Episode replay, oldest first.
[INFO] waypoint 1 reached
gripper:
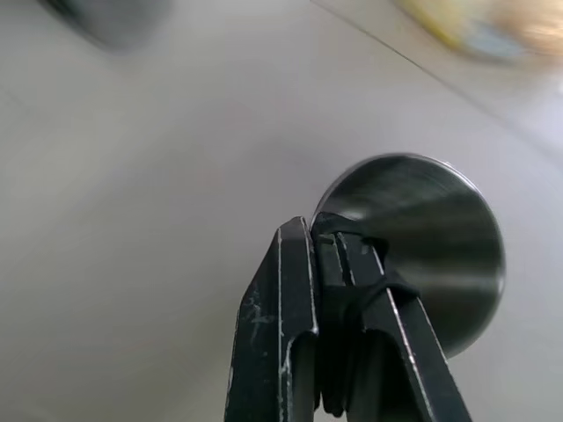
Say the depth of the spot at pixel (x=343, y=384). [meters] about 0.064 m
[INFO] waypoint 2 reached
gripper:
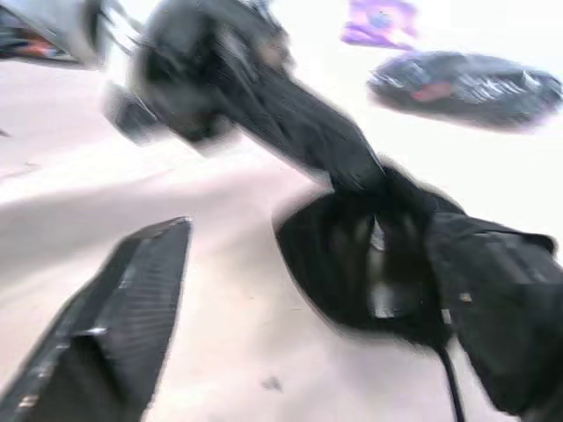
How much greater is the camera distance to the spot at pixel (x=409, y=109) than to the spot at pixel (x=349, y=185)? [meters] about 0.252 m
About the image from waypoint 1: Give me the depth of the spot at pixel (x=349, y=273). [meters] about 0.068 m
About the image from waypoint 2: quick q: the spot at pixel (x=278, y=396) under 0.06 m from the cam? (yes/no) no
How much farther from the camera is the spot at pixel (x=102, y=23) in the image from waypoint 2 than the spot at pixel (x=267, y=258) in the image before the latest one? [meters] 0.077 m
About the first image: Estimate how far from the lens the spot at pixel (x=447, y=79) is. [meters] about 0.248 m
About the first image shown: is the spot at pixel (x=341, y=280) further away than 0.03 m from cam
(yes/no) yes
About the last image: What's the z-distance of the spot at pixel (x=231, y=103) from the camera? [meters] about 0.135 m
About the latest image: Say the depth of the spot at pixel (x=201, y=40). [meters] about 0.130 m
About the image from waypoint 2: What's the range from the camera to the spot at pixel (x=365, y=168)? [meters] about 0.131 m
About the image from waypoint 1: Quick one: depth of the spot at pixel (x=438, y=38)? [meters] about 0.266 m
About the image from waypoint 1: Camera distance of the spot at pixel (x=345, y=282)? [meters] about 0.066 m
